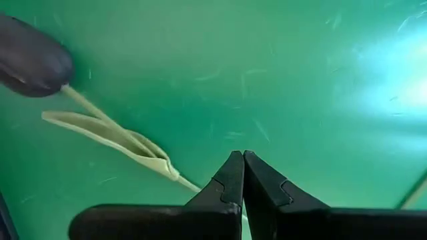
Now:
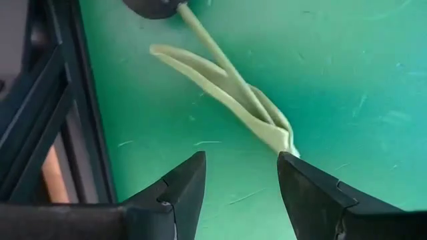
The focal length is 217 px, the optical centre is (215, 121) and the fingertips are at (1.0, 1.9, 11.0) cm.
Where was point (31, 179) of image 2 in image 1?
out of view
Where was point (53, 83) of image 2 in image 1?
out of view
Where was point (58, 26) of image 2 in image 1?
out of view
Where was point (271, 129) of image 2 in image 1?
[154, 160]
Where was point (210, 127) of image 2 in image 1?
[109, 167]
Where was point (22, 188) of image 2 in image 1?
out of view
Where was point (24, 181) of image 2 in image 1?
out of view
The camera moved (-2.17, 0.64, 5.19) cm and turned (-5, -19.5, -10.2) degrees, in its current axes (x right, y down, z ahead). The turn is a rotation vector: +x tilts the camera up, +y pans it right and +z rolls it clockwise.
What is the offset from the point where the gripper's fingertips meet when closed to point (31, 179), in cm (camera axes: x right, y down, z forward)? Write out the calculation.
In image 1: out of view, so can't triangulate
Depth ≈ 9.5 cm
Right of the camera ≈ -8.2 cm
Down from the camera ≈ 2.6 cm
Offset = (right, down, depth) - fingertips = (-8.2, 2.6, 9.5) - (1.0, 1.9, 11.0) = (-9.2, 0.7, -1.5) cm
Is that point where the fingertips would close? no
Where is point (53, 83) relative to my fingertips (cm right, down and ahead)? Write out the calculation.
In image 1: out of view, so can't triangulate
Depth ≈ 10.7 cm
Right of the camera = (x - centre x) × depth / focal length = (53 - 215) × 10.7 / 217 = -8.0 cm
Down from the camera = (y - centre y) × depth / focal length = (83 - 121) × 10.7 / 217 = -1.9 cm
Offset = (right, down, depth) - fingertips = (-8.0, -1.9, 10.7) - (1.0, 1.9, 11.0) = (-9.0, -3.8, -0.3) cm
Is that point where the fingertips would close? no
